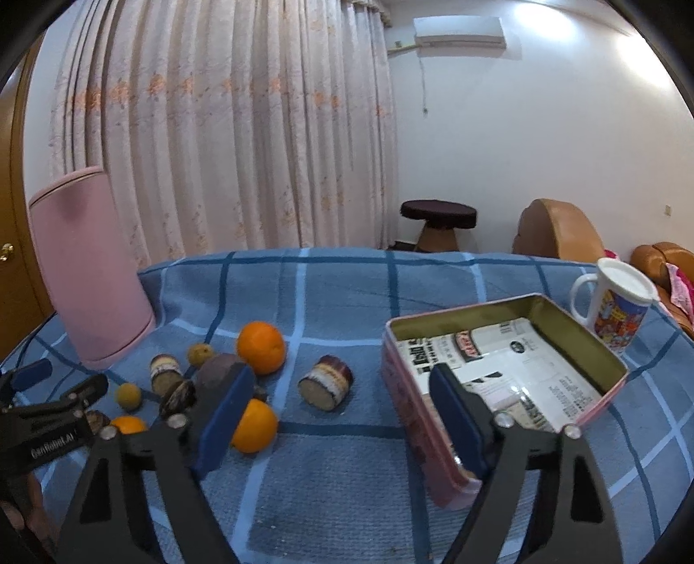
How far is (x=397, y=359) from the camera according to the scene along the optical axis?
0.598 feet

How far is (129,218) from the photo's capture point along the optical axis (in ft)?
2.332

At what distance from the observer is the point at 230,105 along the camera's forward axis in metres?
0.879

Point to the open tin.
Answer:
(576, 342)

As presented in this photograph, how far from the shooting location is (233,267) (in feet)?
1.058

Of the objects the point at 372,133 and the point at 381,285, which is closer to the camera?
the point at 381,285

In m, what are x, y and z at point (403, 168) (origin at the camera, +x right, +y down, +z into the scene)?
(0.627, -1.240, 2.293)

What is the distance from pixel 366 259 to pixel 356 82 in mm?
1991

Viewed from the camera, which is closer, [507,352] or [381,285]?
[507,352]

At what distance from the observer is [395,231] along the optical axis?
2.551 meters

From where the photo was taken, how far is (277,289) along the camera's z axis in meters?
0.308

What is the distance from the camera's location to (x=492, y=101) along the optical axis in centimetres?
151.6

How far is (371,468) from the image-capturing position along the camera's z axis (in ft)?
0.484

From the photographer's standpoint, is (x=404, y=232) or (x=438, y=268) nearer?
(x=438, y=268)

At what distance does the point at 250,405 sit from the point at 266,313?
0.153m

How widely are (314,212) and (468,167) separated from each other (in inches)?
59.74

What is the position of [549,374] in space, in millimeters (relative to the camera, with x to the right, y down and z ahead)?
(206, 76, 191)

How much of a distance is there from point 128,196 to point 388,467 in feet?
3.466
